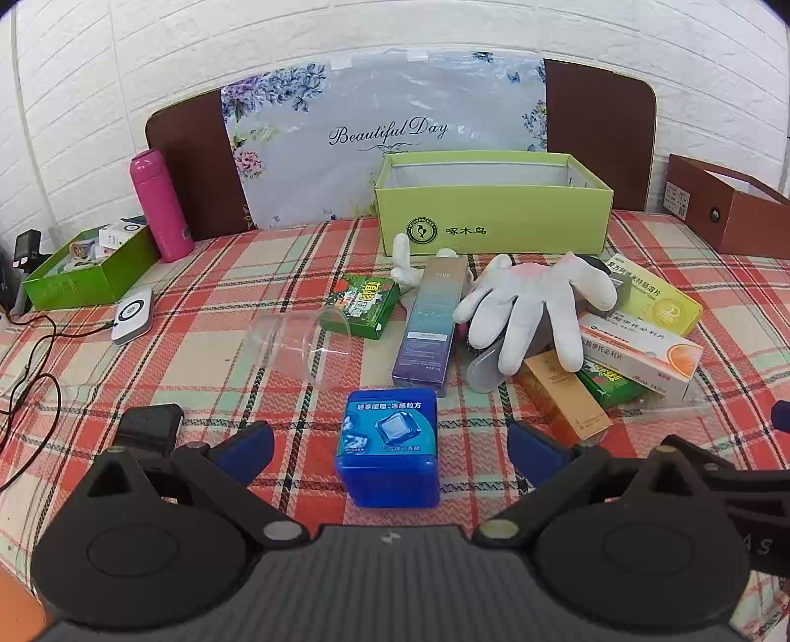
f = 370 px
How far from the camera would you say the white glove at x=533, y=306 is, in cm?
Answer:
27.5cm
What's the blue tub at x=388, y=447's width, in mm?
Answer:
54mm
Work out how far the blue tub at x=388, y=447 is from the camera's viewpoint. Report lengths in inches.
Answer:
7.3in
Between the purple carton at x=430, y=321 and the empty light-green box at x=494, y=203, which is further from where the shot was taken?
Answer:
the empty light-green box
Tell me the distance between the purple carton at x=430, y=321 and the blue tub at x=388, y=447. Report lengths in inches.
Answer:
5.5in
